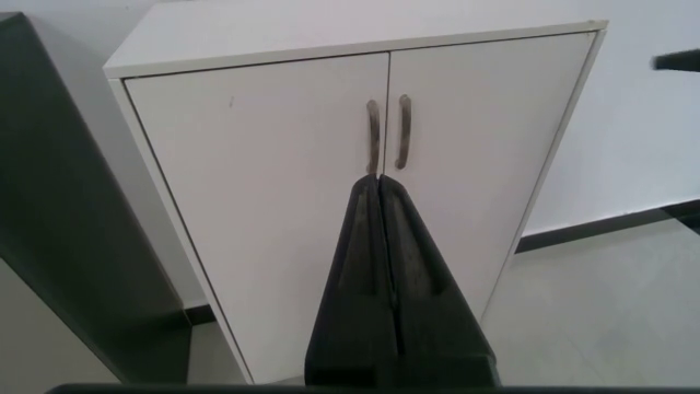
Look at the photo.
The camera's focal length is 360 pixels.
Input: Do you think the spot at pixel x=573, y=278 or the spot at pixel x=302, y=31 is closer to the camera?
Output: spot at pixel x=302, y=31
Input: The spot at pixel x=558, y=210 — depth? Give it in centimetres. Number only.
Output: 109.4
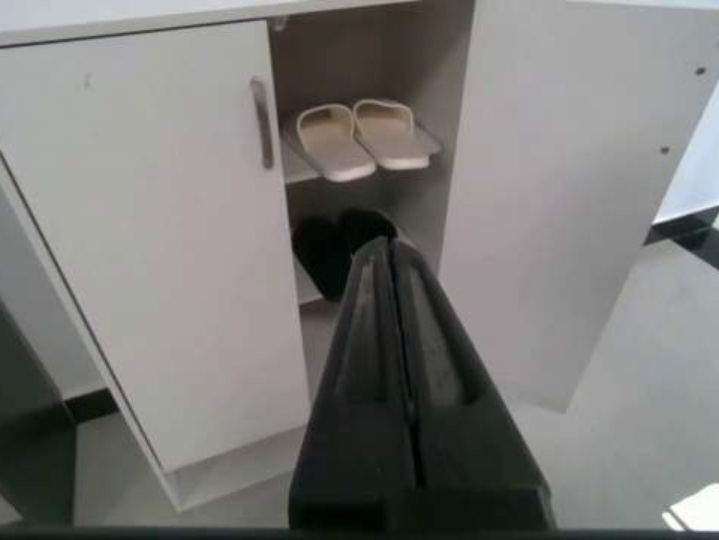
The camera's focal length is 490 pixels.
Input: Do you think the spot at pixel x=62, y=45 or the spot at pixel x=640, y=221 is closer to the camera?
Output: spot at pixel x=62, y=45
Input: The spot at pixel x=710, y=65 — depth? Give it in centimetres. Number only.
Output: 46.6
